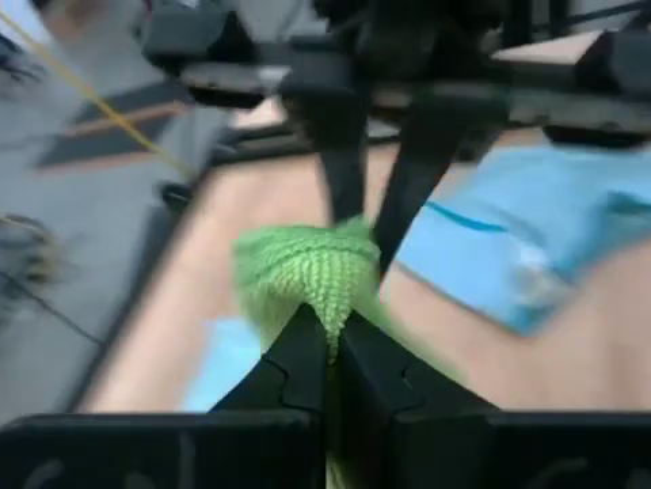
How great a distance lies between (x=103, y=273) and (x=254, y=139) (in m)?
1.763

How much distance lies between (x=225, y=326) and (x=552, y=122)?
0.344 metres

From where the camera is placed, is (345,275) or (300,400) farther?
(345,275)

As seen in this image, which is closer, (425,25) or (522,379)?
(425,25)

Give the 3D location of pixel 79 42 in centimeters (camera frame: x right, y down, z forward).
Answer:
(-291.7, -239.0, 493.7)

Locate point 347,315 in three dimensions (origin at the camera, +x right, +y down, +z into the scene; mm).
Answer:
(5, 16, 96)

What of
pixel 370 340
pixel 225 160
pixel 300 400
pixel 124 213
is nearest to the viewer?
pixel 300 400

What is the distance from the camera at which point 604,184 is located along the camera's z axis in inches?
17.24

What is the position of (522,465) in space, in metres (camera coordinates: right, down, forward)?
(0.016, 0.018, 0.038)

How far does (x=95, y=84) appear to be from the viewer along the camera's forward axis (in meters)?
4.029

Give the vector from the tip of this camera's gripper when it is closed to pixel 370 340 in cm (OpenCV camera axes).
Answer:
(0.8, -0.2, -2.6)

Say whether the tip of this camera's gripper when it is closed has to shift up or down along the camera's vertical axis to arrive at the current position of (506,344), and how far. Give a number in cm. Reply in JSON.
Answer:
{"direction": "down", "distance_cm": 6.8}

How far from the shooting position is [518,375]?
380 mm

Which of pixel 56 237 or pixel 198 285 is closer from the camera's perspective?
pixel 198 285

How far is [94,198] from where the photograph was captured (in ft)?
8.757

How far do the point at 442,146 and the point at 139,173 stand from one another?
285.0 centimetres

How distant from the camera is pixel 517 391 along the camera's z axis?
37.2 cm

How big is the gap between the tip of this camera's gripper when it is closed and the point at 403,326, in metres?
0.346

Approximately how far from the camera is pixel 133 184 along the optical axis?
2.619m

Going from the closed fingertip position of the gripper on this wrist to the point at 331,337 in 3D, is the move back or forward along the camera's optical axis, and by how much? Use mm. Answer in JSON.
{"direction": "back", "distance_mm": 22}

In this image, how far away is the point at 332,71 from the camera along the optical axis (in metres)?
0.147

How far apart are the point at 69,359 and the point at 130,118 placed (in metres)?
2.065

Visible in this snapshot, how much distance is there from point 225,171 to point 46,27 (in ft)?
17.899

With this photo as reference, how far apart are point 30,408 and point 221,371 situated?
1859 mm

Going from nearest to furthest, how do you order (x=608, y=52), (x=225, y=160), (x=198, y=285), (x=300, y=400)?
(x=300, y=400) < (x=608, y=52) < (x=198, y=285) < (x=225, y=160)

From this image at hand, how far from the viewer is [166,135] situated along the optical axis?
9.364 feet

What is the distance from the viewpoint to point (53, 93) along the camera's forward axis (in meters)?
4.396
